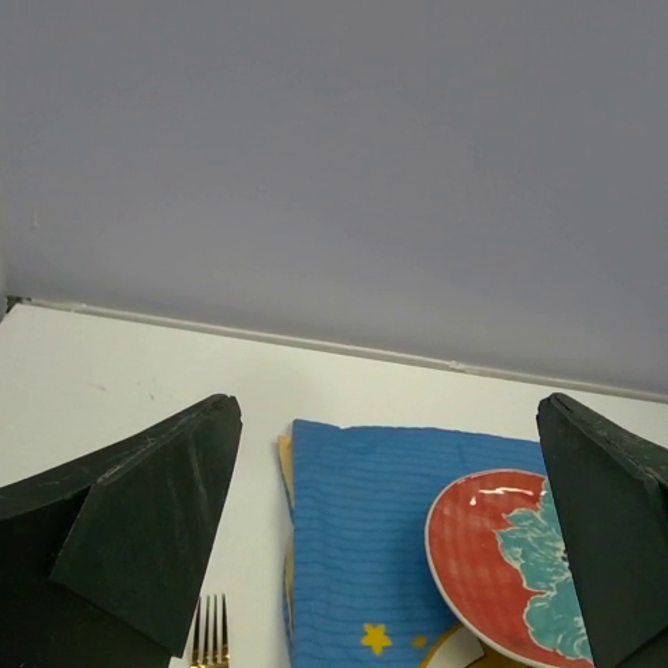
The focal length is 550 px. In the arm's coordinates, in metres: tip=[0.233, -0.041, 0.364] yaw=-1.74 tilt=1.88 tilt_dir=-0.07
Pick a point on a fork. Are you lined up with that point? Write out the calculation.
Fork: at (209, 646)
Where the gripper would land, going straight down: below the image
Offset right in the image ≈ -0.045 m
Offset up in the image ≈ 0.109 m
Image right, in the arm's axes = (cos(yaw), sin(yaw)) = (cos(-1.74), sin(-1.74)) = (-0.168, -0.986)
Image up, in the arm's axes = (-sin(yaw), cos(yaw)) = (0.986, -0.168)
Move = offset right × image right + offset up × image up = -0.045 × (-0.168, -0.986) + 0.109 × (0.986, -0.168) = (0.115, 0.026) m
Target = tip + move = (0.233, -0.041) + (0.115, 0.026) = (0.348, -0.015) m
Distance to move = √(0.115² + 0.026²) = 0.118 m
Lined up (within 0.02 m)? 0.118 ≥ 0.02, so no
